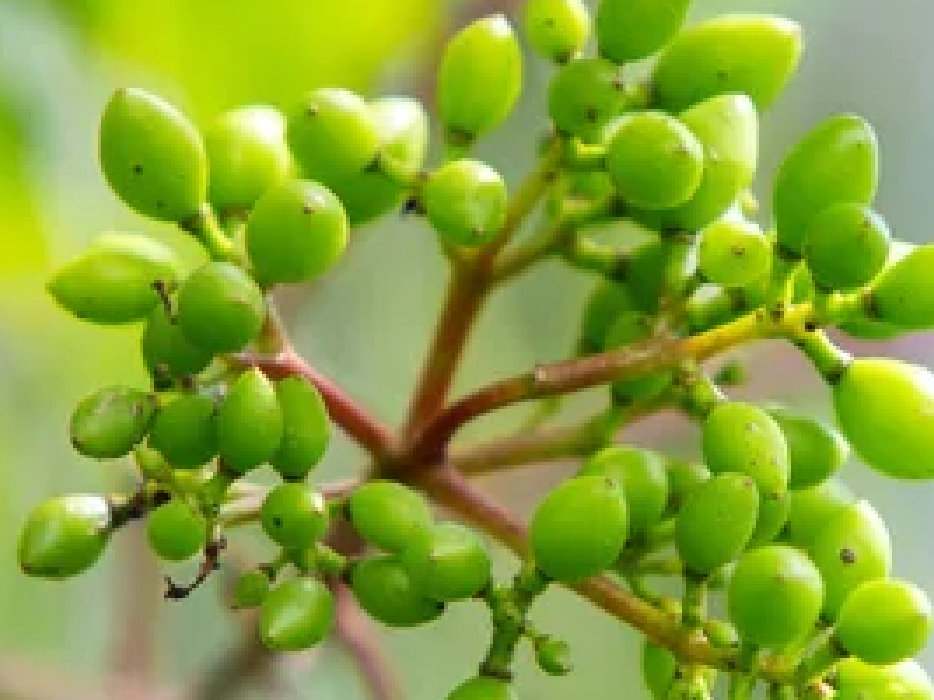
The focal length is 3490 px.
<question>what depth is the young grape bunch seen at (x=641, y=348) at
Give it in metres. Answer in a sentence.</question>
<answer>The depth is 0.164 metres.</answer>
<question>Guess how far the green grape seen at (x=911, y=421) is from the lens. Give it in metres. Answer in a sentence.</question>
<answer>The camera is 0.164 metres from the green grape seen at (x=911, y=421).</answer>
